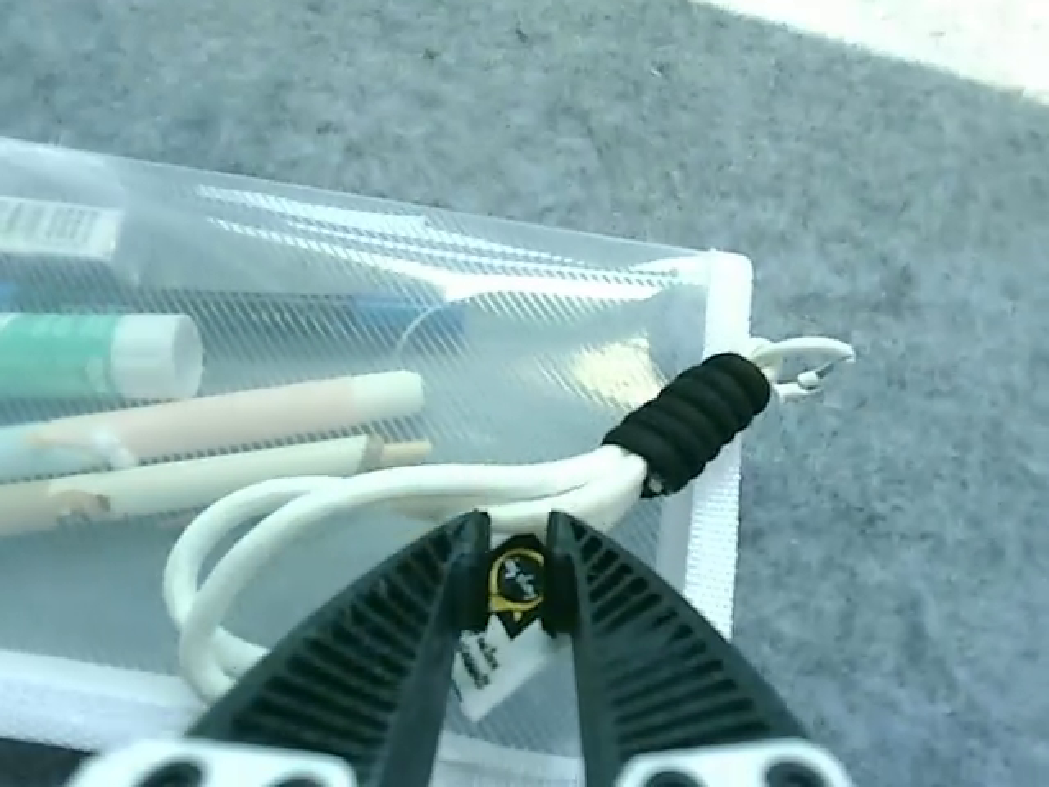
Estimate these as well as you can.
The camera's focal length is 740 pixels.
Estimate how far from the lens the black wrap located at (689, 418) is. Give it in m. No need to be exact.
About 0.15 meters

